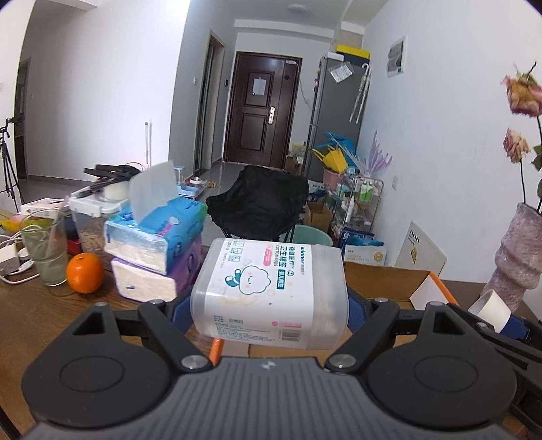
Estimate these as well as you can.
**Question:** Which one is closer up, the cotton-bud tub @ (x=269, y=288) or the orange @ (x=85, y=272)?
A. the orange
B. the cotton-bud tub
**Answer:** B

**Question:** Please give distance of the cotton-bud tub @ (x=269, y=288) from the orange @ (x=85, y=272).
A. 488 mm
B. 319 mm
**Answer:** B

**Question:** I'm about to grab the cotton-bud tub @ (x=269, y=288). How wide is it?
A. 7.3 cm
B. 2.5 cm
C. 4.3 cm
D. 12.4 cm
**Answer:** A

